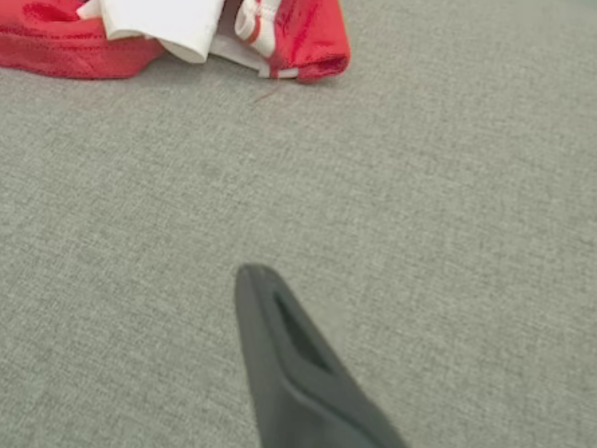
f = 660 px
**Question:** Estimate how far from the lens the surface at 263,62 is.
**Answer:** about 11.8 inches

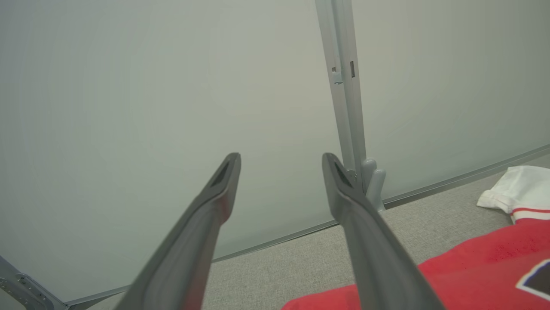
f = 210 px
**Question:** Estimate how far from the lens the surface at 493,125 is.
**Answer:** about 21.5 inches

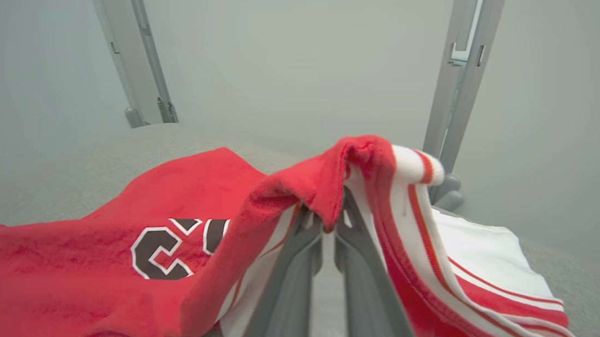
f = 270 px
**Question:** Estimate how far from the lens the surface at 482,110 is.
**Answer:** about 19.2 inches

